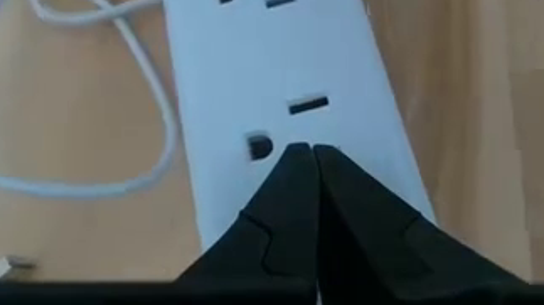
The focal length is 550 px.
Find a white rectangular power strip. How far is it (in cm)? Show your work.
Position in the image: (280, 74)
Edges: (173, 67), (371, 34)
Size in the image = √((371 - 173)² + (67 - 34)²) = 201 px
True size ≈ 4.4 cm
Distance = focal length · true size / size in the image = 550 · 4.4 / 201 = 12.0 cm
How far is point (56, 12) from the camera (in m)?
0.186
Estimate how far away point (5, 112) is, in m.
0.171
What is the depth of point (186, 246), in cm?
14.1
